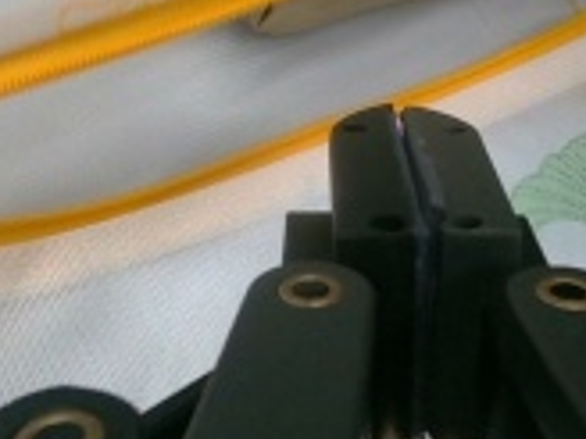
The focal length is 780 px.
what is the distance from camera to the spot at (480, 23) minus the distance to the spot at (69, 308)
4.6 centimeters

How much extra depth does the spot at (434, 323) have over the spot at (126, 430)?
2.3 centimeters

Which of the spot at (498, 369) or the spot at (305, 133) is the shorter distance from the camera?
the spot at (498, 369)

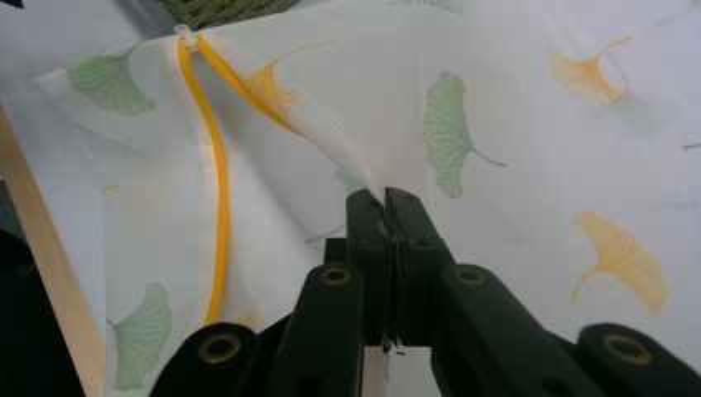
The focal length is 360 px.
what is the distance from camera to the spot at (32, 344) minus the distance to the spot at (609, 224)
8.2 centimeters

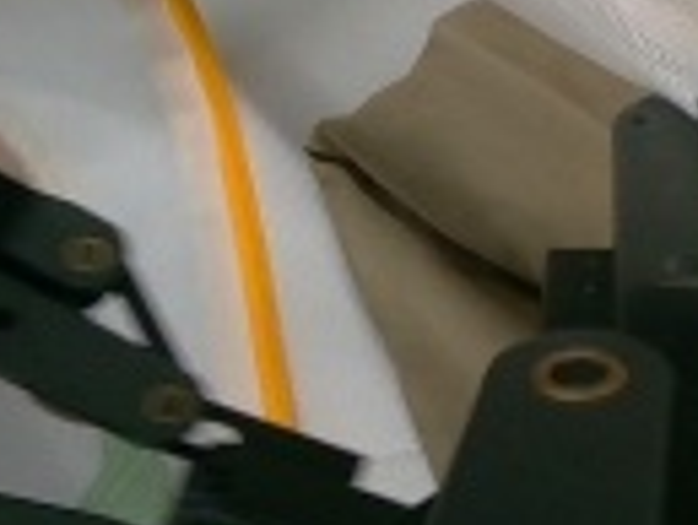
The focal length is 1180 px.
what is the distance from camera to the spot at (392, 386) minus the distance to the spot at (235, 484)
7.0 centimeters

